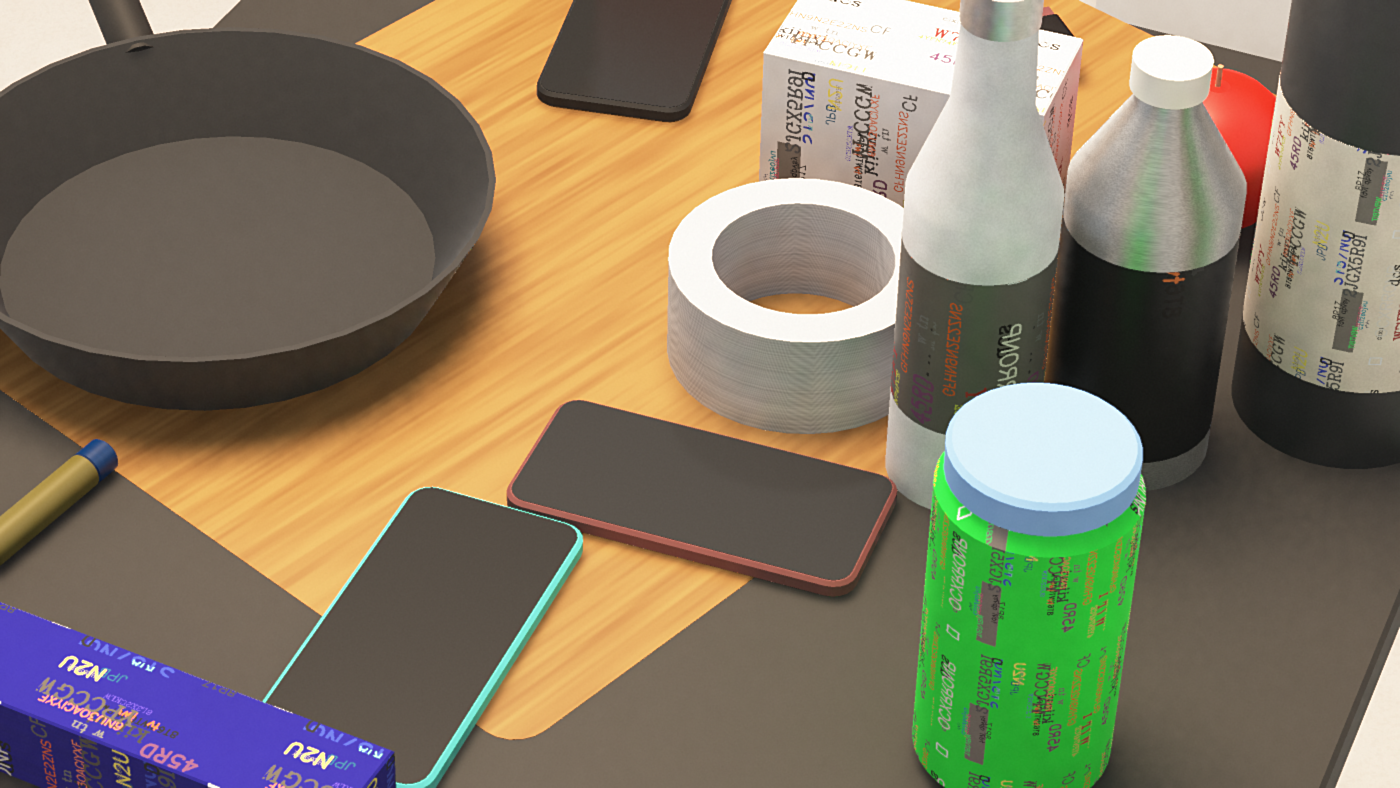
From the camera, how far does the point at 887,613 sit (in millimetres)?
1282

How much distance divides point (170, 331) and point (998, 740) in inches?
16.68

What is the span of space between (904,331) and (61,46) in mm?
1704

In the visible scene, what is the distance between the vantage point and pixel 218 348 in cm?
139.2

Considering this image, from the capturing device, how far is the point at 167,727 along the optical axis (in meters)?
1.174

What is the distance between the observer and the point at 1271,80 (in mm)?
1569

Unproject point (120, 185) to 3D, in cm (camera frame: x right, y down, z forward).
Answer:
(-25.7, -9.2, 147.9)

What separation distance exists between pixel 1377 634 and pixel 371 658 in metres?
0.383

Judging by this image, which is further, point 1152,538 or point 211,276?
point 211,276

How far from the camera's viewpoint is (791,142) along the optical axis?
1461 mm

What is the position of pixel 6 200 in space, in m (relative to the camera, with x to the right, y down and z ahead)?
(-0.301, -0.084, 1.452)

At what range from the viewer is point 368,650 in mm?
1248

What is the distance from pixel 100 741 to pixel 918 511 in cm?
34.5

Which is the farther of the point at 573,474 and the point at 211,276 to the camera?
the point at 211,276

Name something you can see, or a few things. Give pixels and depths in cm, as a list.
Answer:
- phone (705,497): 131.9 cm

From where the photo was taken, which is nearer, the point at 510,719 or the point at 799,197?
the point at 510,719

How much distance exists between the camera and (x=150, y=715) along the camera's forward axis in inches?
46.41

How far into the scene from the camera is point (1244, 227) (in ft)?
4.793
